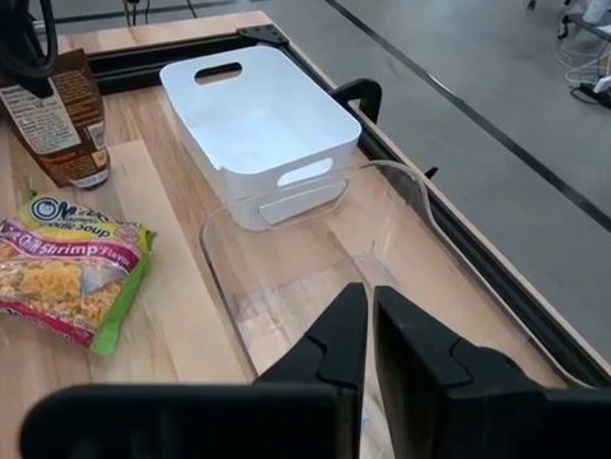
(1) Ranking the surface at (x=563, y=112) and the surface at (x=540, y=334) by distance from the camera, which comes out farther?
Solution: surface at (x=563, y=112)
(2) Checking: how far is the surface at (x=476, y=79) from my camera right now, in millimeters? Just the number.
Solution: 2435
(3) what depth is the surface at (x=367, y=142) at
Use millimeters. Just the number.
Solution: 489
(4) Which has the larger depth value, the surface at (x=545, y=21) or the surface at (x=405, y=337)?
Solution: surface at (x=545, y=21)
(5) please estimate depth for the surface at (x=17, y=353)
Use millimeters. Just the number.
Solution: 320
